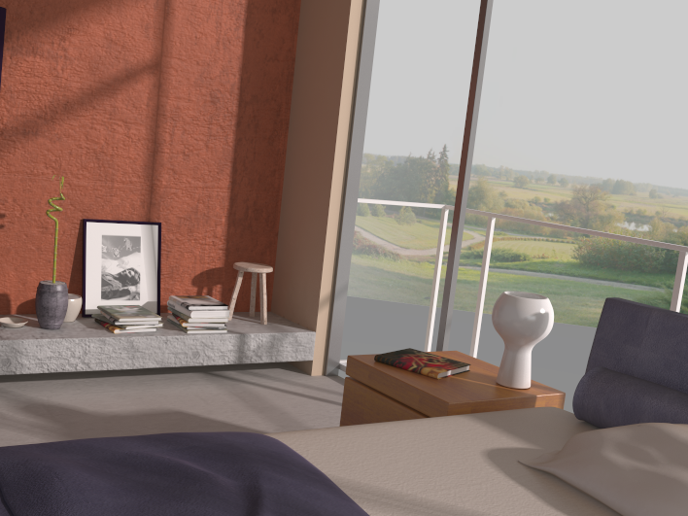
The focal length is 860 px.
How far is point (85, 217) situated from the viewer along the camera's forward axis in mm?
4869

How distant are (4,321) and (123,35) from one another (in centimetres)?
170

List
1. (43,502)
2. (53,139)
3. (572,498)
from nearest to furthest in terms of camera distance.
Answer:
1. (43,502)
2. (572,498)
3. (53,139)

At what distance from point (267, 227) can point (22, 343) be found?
1.80 m

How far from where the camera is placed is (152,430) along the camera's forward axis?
393 centimetres

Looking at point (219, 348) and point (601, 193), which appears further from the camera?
point (601, 193)

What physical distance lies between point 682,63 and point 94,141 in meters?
19.0

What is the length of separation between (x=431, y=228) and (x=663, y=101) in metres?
6.31

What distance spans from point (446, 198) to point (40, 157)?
57.8ft

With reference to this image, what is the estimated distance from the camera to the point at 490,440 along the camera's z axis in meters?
2.50

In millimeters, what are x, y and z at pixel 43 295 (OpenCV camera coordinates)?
(-1551, 196, 4427)

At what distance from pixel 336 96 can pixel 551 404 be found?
8.25 feet

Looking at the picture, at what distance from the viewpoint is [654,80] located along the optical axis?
822 inches

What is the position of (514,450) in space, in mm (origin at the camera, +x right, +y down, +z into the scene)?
(485, 547, 2440)

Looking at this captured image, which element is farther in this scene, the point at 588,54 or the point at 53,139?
the point at 588,54

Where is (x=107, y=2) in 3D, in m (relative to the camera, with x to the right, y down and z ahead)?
(-1.30, -1.40, 4.75)

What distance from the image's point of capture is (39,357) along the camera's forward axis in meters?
4.27

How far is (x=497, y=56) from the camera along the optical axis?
69.7ft

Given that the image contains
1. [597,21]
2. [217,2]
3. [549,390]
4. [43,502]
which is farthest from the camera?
[597,21]

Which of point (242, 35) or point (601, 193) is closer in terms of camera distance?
point (242, 35)

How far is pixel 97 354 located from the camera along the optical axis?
4.43 metres

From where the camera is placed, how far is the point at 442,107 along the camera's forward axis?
70.6 ft

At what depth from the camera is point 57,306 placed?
4.45m
